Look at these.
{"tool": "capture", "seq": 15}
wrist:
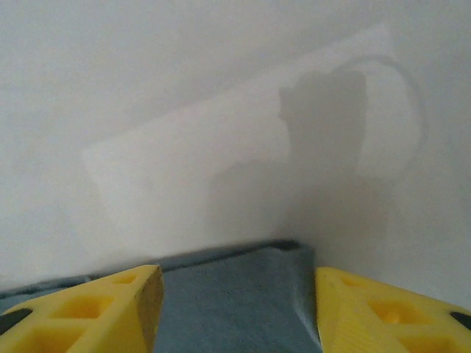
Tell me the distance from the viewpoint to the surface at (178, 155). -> 116 millimeters
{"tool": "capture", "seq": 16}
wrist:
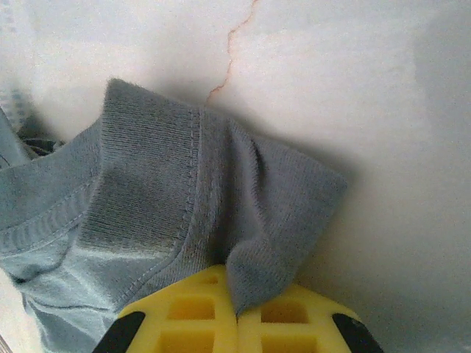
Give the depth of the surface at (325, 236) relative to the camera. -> 77 millimeters
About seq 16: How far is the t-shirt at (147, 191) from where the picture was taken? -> 77 millimeters
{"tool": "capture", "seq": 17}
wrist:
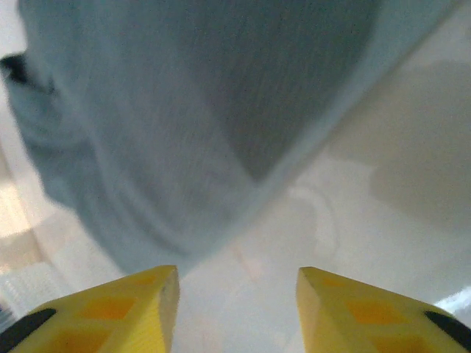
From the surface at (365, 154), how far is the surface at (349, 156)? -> 6 millimeters
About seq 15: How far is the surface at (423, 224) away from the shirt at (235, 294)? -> 73 millimeters
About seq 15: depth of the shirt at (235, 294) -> 116 millimeters
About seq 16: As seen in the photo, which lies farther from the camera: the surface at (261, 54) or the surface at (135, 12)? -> the surface at (135, 12)
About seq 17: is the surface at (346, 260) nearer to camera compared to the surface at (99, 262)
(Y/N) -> Y
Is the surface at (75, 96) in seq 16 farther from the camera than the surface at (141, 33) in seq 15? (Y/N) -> Y
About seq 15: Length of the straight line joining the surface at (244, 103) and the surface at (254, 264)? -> 60 millimeters
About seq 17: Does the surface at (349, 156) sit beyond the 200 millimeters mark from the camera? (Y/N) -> N
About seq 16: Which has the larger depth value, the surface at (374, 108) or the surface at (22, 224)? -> the surface at (22, 224)
